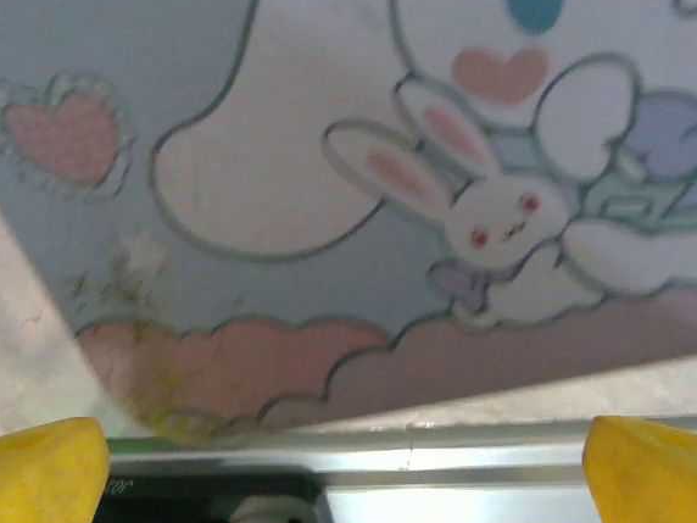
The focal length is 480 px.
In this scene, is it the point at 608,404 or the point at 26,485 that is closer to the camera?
the point at 26,485

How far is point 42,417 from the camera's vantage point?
0.623 ft

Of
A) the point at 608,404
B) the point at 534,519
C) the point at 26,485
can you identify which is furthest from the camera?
the point at 534,519

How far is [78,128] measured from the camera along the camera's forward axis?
5.8 cm

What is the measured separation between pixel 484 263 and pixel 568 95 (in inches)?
0.79

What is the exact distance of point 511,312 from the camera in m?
0.059

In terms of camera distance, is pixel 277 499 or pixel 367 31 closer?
pixel 367 31

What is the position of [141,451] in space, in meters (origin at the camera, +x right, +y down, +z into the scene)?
(-0.082, 0.076, 0.188)

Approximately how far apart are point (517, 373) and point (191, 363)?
1.77 inches

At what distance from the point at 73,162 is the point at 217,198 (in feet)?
0.064

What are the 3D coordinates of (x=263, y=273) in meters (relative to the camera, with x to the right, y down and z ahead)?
(-0.011, 0.002, 0.062)

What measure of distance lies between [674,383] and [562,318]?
0.370ft

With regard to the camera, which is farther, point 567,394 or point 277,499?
point 277,499

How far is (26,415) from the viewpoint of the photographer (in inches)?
7.50

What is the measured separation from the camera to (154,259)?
6.4 cm

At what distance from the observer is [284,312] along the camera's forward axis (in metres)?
0.063

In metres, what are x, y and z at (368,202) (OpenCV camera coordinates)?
(0.002, -0.007, 0.057)

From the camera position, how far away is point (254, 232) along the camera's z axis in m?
0.060

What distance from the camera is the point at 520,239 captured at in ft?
0.182

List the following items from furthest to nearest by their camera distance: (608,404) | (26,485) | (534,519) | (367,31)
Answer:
(534,519), (608,404), (26,485), (367,31)

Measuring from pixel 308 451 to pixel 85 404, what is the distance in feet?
0.292

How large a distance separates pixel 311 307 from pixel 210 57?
3.2cm

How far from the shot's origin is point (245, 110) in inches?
2.15
